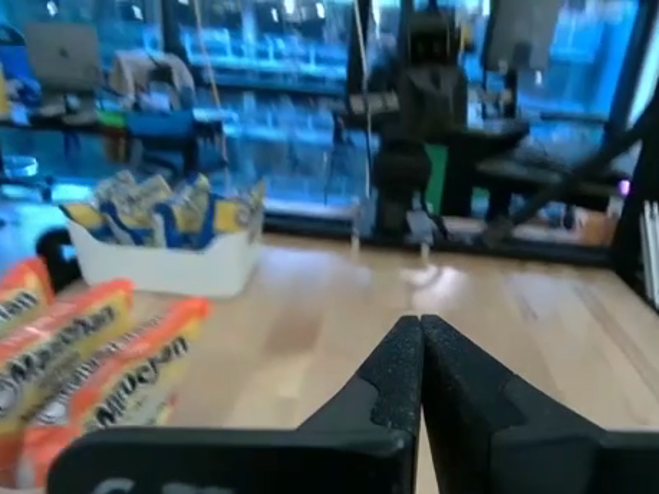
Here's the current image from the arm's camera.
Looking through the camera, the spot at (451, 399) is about 7.3 cm away.
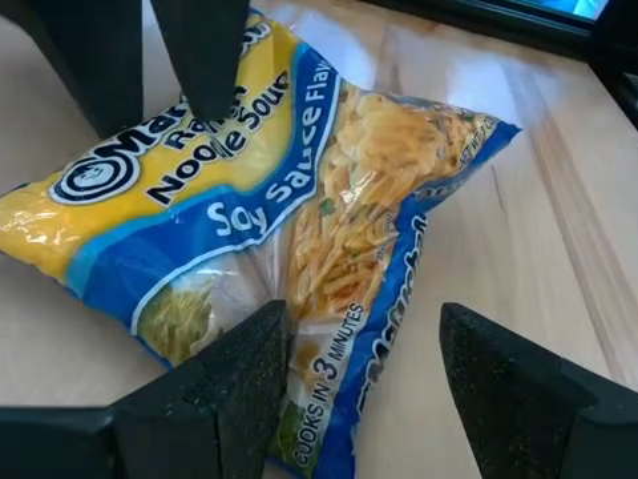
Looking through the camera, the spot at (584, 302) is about 19.2 cm away.
